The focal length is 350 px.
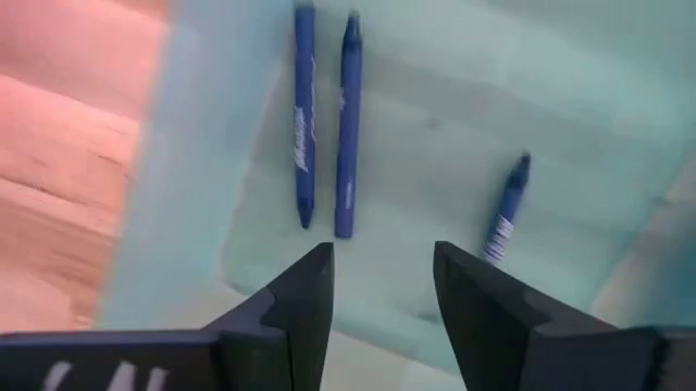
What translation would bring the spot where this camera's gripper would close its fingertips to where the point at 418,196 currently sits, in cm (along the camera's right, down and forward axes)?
(1.7, -1.9, 4.3)

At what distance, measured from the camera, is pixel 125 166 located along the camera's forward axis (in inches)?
6.14

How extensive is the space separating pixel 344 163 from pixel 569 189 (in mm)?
96

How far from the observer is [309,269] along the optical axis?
0.274ft

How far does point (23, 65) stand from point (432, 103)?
17.2cm

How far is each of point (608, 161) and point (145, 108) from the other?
0.642 feet

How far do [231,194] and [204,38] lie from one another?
2.56 inches

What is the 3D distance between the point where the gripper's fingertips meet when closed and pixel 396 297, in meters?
0.064

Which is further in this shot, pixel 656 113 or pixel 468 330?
pixel 656 113

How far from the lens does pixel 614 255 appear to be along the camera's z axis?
0.154 metres

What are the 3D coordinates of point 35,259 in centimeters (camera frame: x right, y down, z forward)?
(-15.7, 3.1, 17.1)

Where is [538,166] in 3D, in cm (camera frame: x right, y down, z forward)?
(7.7, -1.2, 14.7)

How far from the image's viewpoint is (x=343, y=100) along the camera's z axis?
0.141 meters

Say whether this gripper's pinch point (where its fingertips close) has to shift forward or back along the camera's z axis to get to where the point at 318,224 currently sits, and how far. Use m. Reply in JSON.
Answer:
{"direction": "forward", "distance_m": 0.049}

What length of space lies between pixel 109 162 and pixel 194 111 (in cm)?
4.7

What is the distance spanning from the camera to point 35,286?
0.573 ft

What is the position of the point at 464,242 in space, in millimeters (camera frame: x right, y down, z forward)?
(49, 21, 157)

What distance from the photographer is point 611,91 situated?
0.137 m

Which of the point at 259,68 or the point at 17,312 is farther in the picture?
the point at 17,312

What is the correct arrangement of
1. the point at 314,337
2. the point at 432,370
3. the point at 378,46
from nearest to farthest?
the point at 314,337 < the point at 378,46 < the point at 432,370

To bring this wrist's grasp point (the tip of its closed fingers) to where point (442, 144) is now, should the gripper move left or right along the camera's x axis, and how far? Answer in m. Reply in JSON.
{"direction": "right", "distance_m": 0.025}

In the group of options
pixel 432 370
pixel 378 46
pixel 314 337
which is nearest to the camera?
pixel 314 337

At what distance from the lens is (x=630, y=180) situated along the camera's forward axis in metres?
0.146

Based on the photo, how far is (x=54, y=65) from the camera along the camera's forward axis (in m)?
0.146

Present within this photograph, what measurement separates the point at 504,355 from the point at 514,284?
1.6 cm

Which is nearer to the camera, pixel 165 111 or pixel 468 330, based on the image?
pixel 468 330

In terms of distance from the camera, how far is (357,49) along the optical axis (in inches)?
5.35
